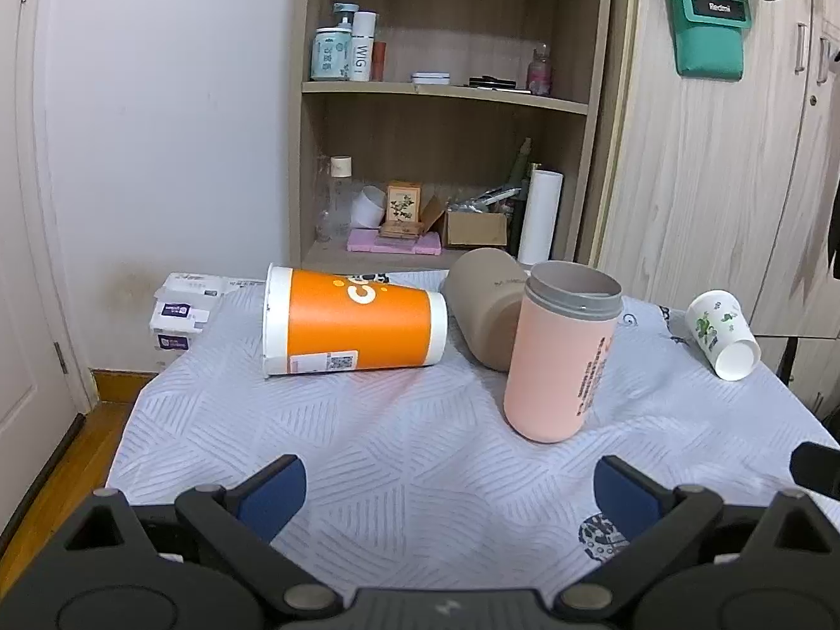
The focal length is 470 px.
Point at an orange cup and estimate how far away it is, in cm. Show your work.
Position in the image: (324, 323)
Edges: (264, 320), (446, 320)
Size in pixels = 446 - 264 = 182 px
Actual size ≈ 13.3 cm
Depth = focal length · actual size / size in pixels = 470 · 13.3 / 182 = 34.3 cm
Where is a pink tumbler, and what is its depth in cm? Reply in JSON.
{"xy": [570, 306], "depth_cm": 25.8}
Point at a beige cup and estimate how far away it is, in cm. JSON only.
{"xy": [482, 289], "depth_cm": 37.0}
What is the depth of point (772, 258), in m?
0.747
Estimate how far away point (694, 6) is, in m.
0.482
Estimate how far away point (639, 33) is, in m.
0.547
